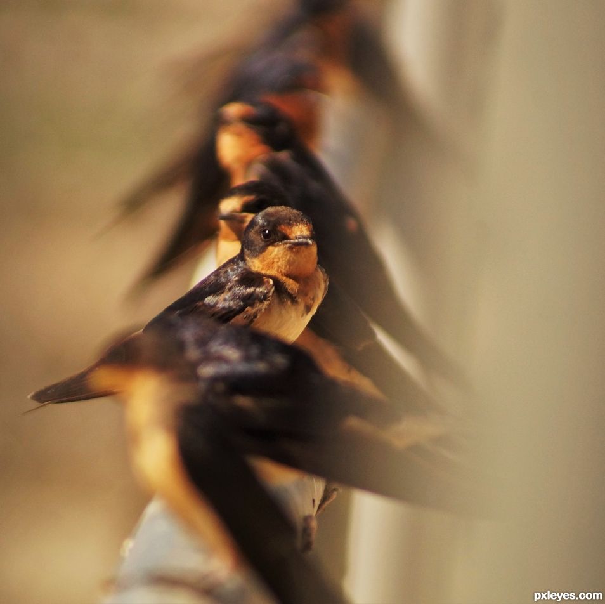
Prompt: The surface at [545, 358] — depth? Round it.
Response: Approximately 42 cm.

Prompt: Is the swallow at [238, 292] less than 33 cm from the camera? Answer yes or no.
Response: No.

Prompt: camera to the surface at [455, 453] distance pls
Round it.
Response: Approximately 42 cm.

Prompt: What's the camera depth reading for the surface at [541, 229]? Round it.
Response: Approximately 43 cm.

Prompt: What's the z-distance of the surface at [290, 298] from the camera? Round it.
Response: Approximately 49 cm.

Prompt: distance from the swallow at [238, 292] to the surface at [455, 453]? Round it.
Response: Approximately 11 cm.

Prompt: How much is the distance from the surface at [541, 229] to the surface at [290, 298]? Round it.
Response: Approximately 11 cm.

